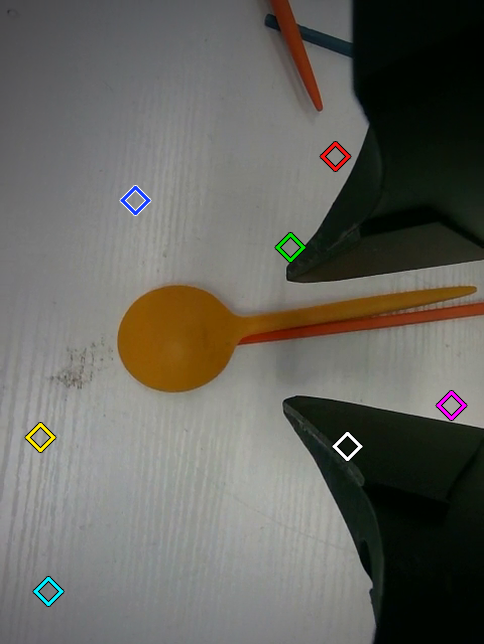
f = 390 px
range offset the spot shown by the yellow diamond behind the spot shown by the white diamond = 47 millimeters
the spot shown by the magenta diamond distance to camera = 193 millimeters
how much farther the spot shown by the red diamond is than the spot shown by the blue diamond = 29 millimeters
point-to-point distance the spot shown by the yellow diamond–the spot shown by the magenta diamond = 183 millimeters
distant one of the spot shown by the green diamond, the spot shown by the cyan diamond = The spot shown by the green diamond
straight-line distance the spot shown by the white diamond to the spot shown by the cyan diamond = 121 millimeters
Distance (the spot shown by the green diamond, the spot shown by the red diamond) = 52 millimeters
